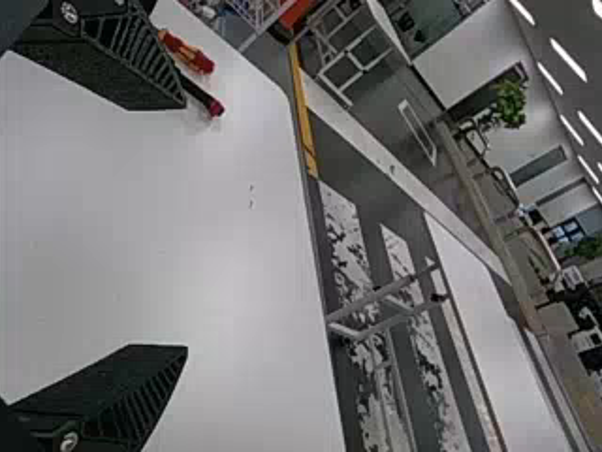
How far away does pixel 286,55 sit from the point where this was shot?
339.7 centimeters.
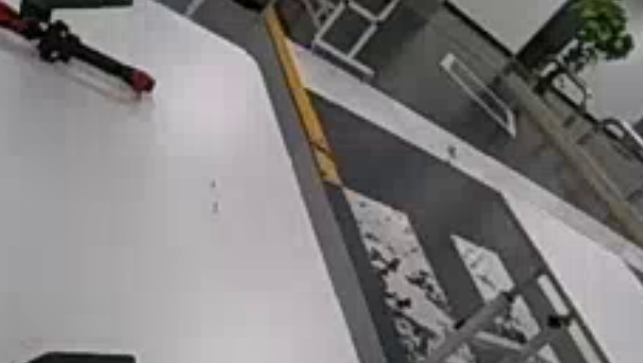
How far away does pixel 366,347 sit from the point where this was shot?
194.9 centimeters.
